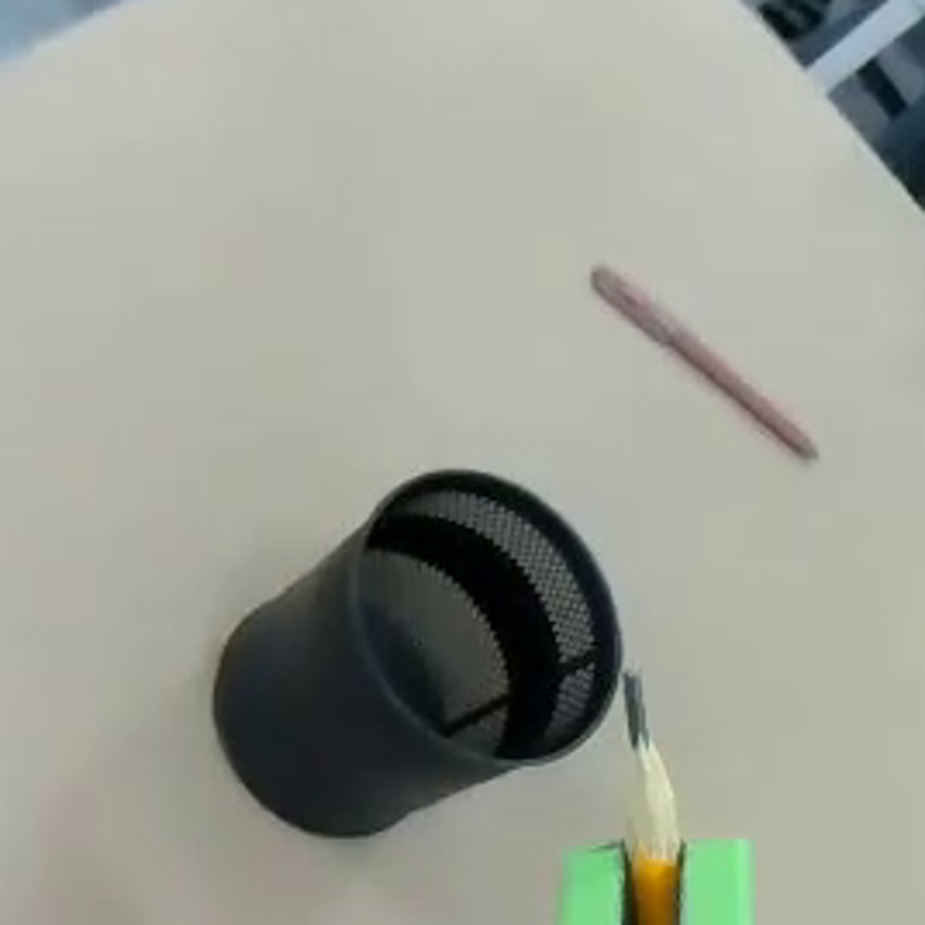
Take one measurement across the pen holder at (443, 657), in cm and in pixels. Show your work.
Actual size: about 12.4 cm
Opposite edges: (265, 805), (578, 539)
Apparent size = sqrt((578 - 265)^2 + (805 - 539)^2) = 411 px
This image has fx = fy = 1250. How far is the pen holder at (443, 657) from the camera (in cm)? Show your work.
Depth = focal length * actual size / apparent size = 1250 * 12.4 / 411 = 37.7 cm
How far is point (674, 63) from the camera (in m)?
0.65
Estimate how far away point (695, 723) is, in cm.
49.4
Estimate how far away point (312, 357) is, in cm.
43.6
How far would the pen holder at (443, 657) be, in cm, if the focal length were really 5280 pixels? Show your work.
Depth = focal length * actual size / apparent size = 5280 * 12.4 / 411 = 159.3 cm
